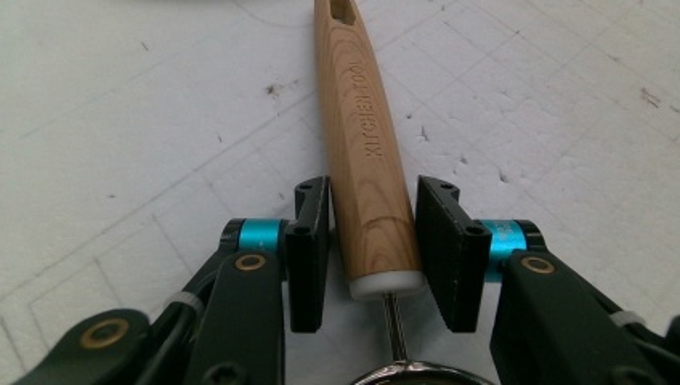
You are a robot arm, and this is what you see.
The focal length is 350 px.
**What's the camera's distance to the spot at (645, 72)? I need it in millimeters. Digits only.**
142

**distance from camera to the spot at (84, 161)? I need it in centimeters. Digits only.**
11.8

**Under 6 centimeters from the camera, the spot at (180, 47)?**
No.

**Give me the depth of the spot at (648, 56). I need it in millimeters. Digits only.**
146

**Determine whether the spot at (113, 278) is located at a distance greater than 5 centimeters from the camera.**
Yes.

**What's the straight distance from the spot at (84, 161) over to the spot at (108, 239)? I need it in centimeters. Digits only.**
3.2

